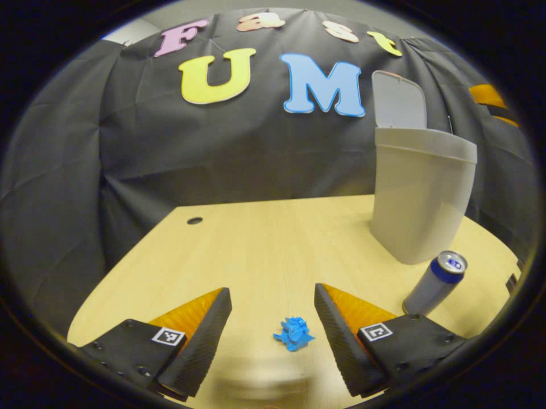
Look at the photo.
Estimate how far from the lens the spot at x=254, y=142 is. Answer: 65.9 cm.
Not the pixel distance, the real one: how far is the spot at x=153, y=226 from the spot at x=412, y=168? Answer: 104.3 cm.
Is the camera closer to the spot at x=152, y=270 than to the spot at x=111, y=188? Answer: Yes.
